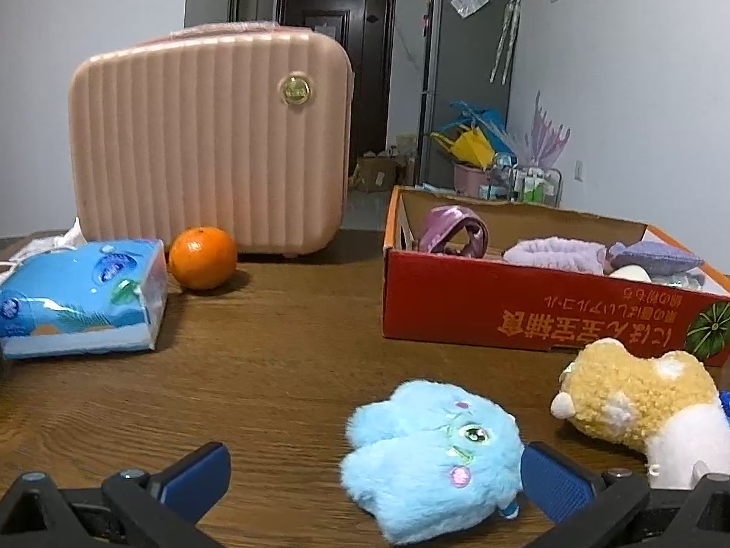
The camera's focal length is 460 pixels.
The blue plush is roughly 8.6 centimetres across.
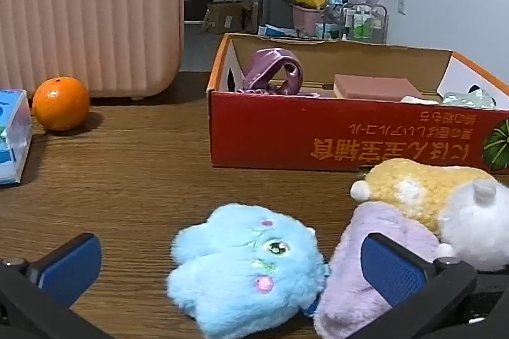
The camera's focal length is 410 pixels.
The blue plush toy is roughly 8.7 centimetres across.
